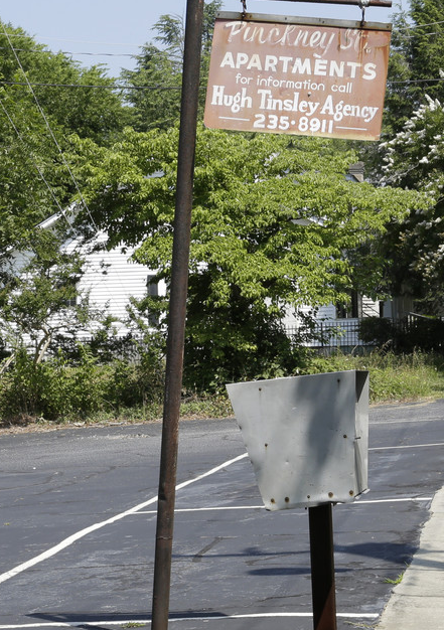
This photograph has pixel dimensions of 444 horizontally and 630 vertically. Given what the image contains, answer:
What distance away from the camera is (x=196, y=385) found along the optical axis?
79.5 ft

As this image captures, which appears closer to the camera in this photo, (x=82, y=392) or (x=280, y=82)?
(x=280, y=82)

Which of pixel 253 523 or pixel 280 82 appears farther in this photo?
pixel 253 523

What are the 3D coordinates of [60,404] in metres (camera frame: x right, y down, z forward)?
(-3.65, 2.02, 24.01)

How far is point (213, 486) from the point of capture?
13.8 m

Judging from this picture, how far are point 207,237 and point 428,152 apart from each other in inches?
472

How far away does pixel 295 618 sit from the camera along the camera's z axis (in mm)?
6974

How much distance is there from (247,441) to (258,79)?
256 cm

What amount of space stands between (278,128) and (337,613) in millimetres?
3197

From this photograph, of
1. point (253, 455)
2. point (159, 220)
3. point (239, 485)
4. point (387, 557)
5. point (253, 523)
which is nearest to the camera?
point (253, 455)

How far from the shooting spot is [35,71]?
49.5m

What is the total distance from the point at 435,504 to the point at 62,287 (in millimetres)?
14172

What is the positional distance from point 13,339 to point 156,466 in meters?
8.82

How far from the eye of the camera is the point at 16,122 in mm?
24687

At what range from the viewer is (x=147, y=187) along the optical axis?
22.6 metres

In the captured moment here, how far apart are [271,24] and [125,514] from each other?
6784 millimetres

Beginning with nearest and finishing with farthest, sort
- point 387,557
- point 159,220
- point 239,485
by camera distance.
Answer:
1. point 387,557
2. point 239,485
3. point 159,220

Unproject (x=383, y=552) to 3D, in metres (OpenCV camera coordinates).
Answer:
(1.35, 1.99, 8.85)

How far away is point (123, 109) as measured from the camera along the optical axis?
5325 cm

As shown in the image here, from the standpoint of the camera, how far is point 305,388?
5414 millimetres

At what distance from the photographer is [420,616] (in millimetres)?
6694

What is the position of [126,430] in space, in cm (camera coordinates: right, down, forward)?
(-197, 237, 2179)

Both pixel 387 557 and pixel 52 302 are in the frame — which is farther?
pixel 52 302
